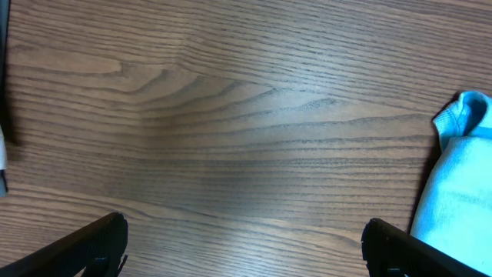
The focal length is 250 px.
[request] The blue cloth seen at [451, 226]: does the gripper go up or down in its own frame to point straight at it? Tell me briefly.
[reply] Move down.
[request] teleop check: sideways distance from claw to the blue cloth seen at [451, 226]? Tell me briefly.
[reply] It's 17.8 centimetres to the right.
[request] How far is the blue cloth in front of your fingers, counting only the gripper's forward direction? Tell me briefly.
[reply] Estimated 8.9 centimetres.
